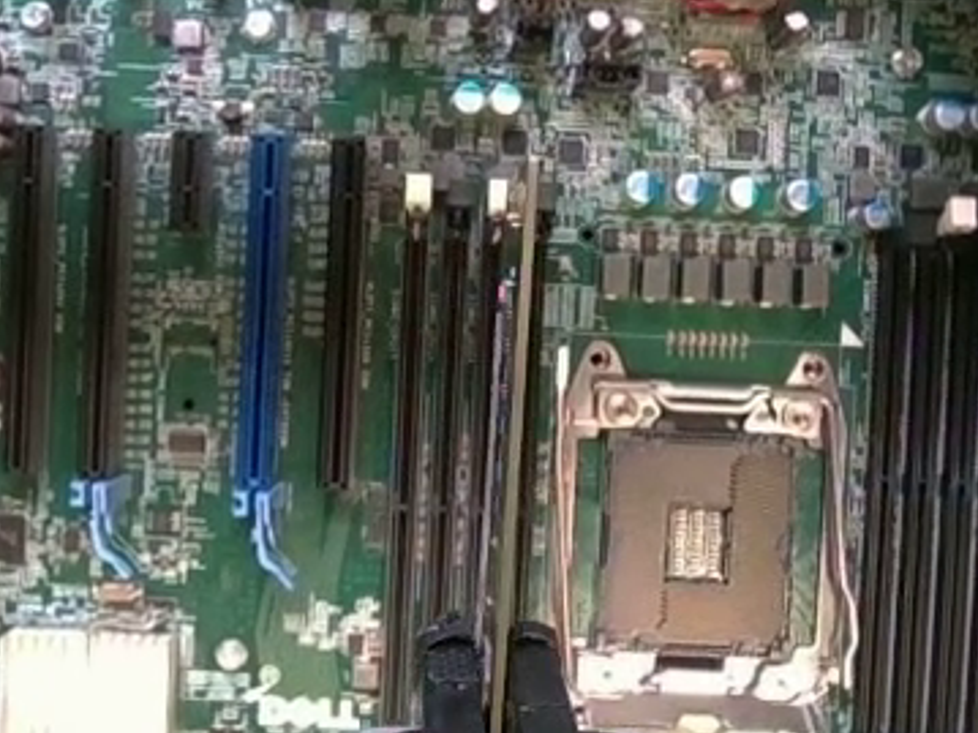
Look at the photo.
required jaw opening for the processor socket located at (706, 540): 77 millimeters
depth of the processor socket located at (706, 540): 281 millimeters
